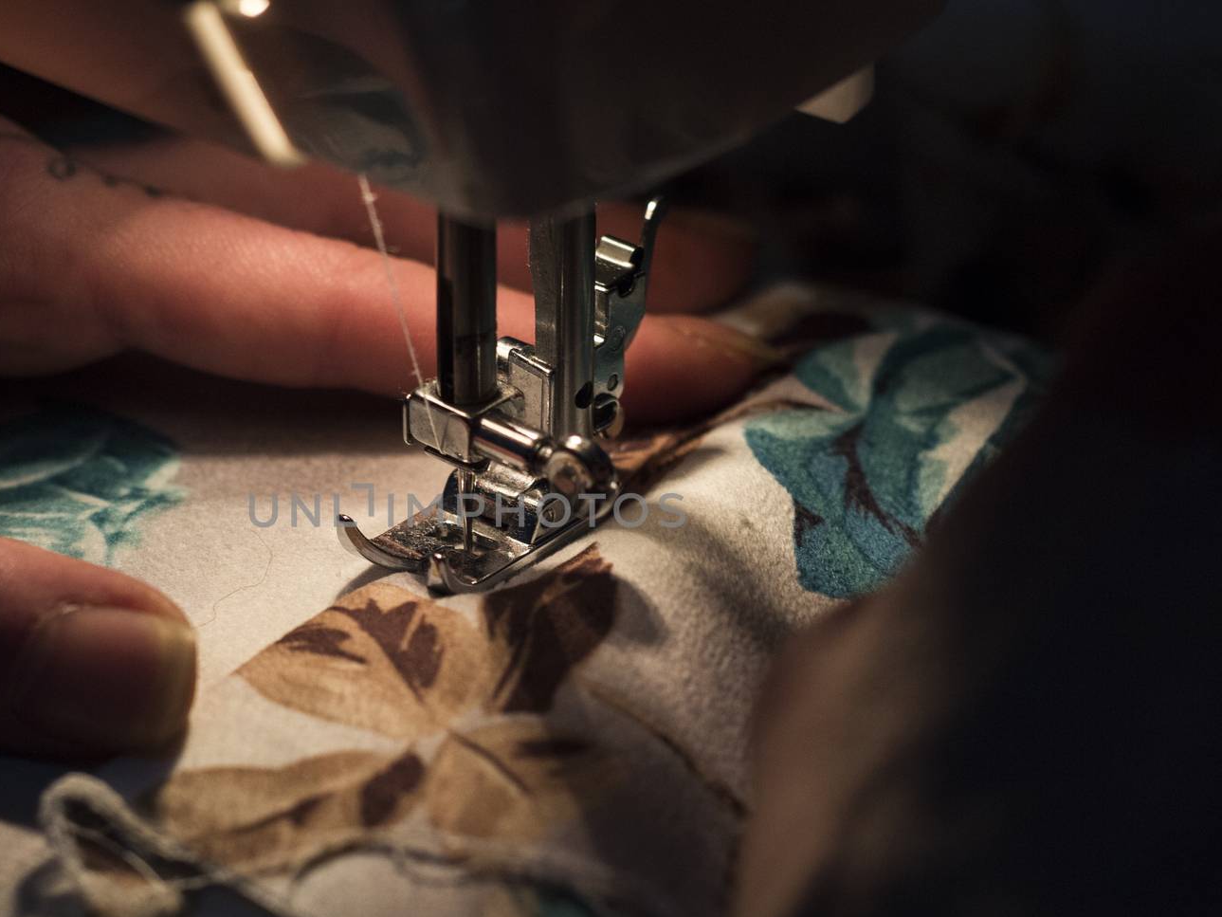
Give the depth of the presser foot holder relative to the camera. Answer in meters. No need to be exact.
0.22 metres.
